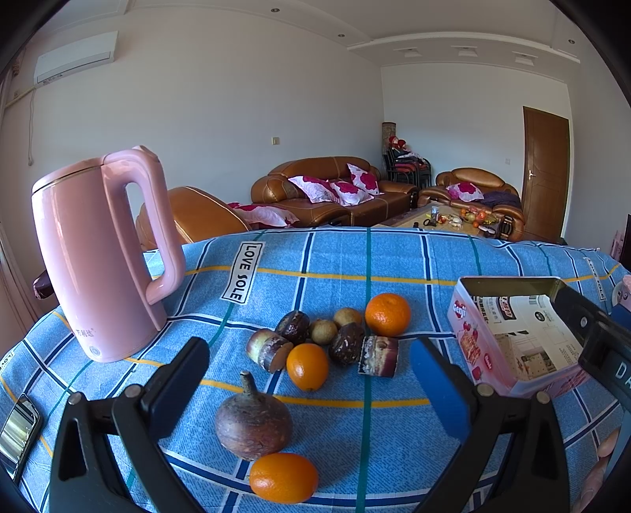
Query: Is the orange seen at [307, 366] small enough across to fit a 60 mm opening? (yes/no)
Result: Yes.
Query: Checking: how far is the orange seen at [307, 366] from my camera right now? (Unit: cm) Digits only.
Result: 17.8
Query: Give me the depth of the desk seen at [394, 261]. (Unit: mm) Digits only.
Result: 294
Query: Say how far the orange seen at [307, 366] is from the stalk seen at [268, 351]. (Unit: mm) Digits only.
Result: 35
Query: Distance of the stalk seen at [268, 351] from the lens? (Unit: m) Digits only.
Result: 0.189
